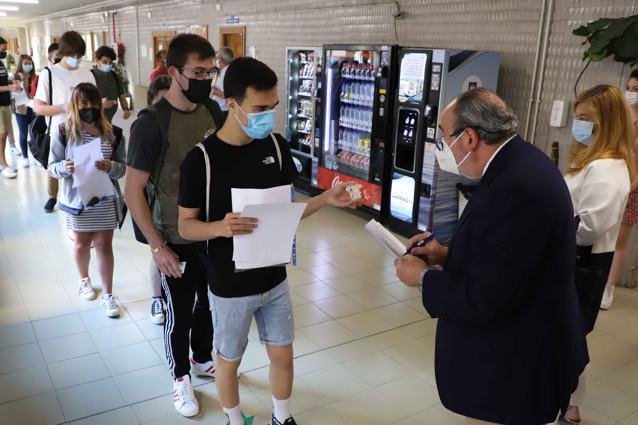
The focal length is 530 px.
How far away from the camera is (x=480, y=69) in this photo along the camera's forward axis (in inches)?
200

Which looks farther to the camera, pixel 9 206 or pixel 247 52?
pixel 247 52

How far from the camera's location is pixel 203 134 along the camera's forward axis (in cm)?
262

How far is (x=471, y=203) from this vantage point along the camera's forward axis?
1644 mm

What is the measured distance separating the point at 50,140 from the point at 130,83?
38.3 ft

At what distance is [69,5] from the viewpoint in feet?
54.8

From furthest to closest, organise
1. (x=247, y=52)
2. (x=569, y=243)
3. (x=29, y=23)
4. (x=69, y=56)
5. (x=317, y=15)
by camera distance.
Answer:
1. (x=29, y=23)
2. (x=247, y=52)
3. (x=317, y=15)
4. (x=69, y=56)
5. (x=569, y=243)

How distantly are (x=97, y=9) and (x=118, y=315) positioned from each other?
48.3 feet

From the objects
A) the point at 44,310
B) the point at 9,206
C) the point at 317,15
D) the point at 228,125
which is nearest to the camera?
the point at 228,125

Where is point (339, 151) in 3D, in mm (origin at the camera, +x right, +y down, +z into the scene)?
(268, -781, 6902)

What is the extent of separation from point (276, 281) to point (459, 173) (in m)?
0.89

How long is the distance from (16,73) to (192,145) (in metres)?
8.84

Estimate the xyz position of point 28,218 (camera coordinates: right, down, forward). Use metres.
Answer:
(-3.25, 0.07, 5.91)

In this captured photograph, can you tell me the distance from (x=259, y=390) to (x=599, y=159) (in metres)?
2.11

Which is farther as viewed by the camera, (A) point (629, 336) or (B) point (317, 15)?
(B) point (317, 15)

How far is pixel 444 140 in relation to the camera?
1.78 meters

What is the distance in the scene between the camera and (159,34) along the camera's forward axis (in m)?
12.6

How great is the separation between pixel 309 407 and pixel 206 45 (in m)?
1.93

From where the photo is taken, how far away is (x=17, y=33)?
94.9ft

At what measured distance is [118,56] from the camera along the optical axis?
14.7 meters

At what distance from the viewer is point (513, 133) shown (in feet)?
5.43

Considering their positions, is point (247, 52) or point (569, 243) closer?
point (569, 243)

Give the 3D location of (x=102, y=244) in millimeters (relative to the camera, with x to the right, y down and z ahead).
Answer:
(-1529, 227, 3725)
